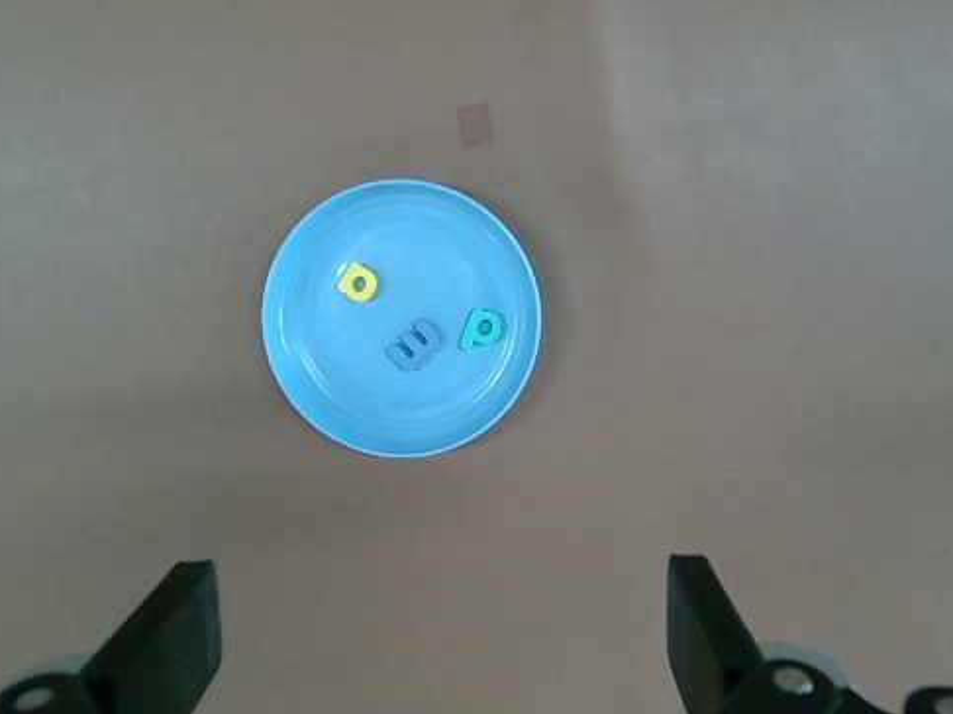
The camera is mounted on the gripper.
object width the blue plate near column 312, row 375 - 0.199 m.
